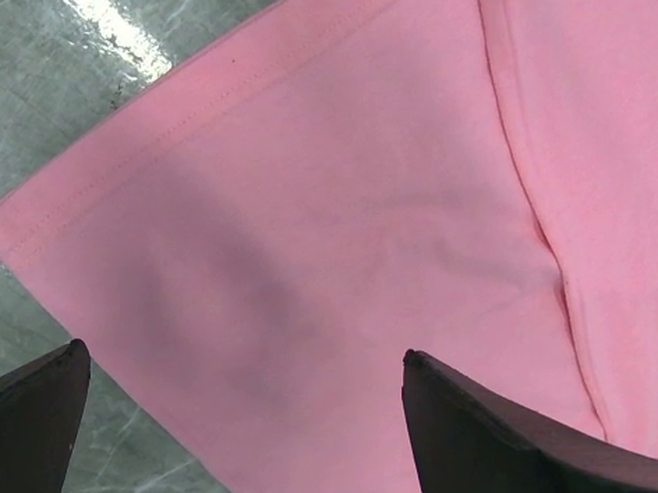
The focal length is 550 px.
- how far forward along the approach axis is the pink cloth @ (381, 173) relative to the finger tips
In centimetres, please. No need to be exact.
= 11
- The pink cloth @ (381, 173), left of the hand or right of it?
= right
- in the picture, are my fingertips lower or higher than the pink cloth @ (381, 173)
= lower
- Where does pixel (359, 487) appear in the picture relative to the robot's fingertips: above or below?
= below
